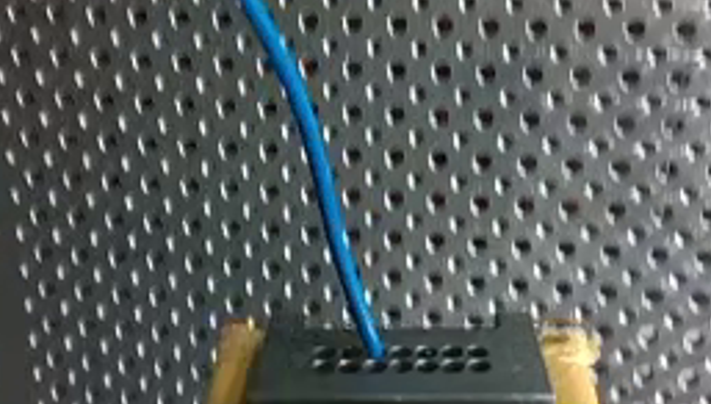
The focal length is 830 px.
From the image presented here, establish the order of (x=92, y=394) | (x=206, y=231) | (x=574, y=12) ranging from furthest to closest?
(x=92, y=394) > (x=206, y=231) > (x=574, y=12)

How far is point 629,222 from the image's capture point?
36.7 centimetres

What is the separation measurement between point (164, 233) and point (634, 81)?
23.2 centimetres

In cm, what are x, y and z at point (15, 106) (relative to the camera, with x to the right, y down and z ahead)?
(-16.4, -4.6, 41.5)

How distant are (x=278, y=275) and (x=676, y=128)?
198 mm

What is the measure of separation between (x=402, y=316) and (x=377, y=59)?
12.3 centimetres

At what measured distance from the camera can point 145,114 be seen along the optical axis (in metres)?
0.40

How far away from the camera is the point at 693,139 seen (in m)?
0.35

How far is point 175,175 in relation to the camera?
1.333 feet

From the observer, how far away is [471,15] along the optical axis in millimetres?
359

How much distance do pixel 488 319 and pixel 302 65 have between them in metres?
0.15

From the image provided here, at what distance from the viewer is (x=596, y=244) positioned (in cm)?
37.2

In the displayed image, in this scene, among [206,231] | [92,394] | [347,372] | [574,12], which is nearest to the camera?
[347,372]

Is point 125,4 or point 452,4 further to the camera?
point 125,4

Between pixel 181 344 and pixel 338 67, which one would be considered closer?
pixel 338 67

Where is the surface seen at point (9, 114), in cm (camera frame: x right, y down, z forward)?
(-16.9, -4.2, 41.9)

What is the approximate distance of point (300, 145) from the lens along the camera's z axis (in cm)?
39.0

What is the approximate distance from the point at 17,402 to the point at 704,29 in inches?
15.46

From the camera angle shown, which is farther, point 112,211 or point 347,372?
point 112,211

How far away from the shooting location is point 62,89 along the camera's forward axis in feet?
1.34

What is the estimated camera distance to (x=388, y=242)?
0.40 meters

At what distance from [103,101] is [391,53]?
142mm

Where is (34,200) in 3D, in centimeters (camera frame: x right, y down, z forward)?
(-16.0, 0.0, 42.6)
